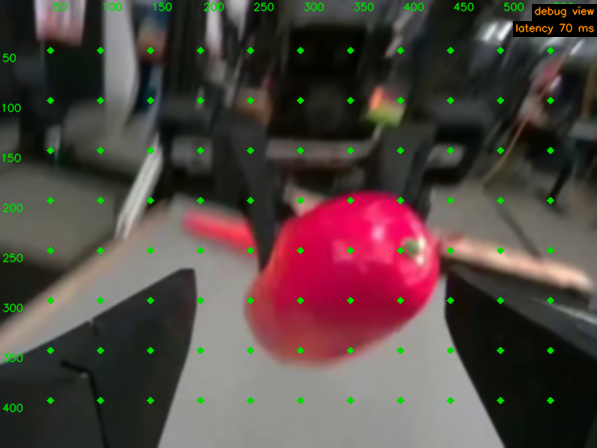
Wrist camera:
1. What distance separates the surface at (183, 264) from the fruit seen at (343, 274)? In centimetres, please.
42 cm.
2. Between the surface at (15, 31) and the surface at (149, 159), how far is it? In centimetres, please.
30 cm.
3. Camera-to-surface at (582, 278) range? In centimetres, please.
70 cm.
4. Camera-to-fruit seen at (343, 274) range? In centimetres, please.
13 cm.
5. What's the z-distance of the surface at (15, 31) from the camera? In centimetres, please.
61 cm.
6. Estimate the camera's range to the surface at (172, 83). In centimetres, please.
57 cm.
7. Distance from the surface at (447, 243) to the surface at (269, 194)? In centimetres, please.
60 cm.
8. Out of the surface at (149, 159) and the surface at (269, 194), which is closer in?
The surface at (269, 194).
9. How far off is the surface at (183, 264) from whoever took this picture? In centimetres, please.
51 cm.
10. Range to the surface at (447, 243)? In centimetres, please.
72 cm.
